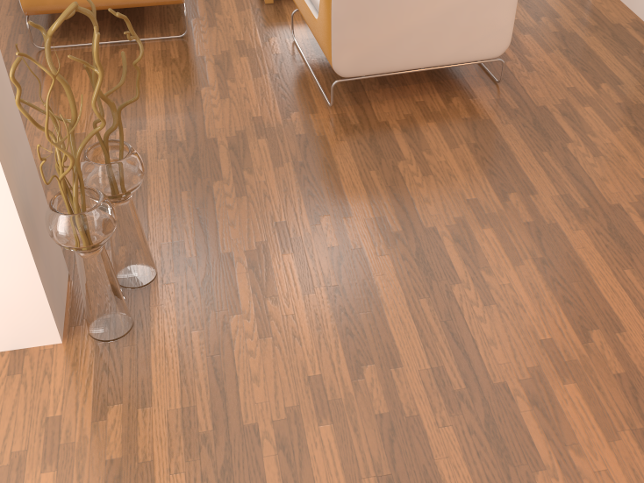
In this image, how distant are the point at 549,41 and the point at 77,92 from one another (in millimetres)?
2529

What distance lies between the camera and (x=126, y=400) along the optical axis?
2.45 m

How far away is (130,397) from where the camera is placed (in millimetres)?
2457

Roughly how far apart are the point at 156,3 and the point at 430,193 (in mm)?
1957

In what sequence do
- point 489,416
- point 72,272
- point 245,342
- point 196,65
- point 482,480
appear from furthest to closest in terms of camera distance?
point 196,65
point 72,272
point 245,342
point 489,416
point 482,480

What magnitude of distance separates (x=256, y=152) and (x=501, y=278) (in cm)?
126

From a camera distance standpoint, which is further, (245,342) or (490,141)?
(490,141)

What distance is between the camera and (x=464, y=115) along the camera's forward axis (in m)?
3.71

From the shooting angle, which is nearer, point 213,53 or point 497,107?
point 497,107

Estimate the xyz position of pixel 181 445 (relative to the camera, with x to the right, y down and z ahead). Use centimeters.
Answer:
(-41, 60, 232)

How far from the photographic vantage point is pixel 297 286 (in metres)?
2.83

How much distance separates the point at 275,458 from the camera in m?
2.28

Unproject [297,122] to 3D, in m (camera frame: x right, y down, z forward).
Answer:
(-0.11, -0.56, 3.67)

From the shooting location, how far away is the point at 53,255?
2684 millimetres

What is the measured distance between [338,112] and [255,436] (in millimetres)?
1860

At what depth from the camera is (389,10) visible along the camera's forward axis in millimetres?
3471

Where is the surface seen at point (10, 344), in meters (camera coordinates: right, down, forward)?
(-1.01, 0.33, 2.60)

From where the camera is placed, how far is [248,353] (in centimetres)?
259

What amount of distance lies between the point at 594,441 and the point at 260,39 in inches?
114

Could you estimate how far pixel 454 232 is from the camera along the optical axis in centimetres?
304

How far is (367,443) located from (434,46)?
206 cm

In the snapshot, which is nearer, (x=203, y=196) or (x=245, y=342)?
(x=245, y=342)

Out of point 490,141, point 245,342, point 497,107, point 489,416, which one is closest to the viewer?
point 489,416
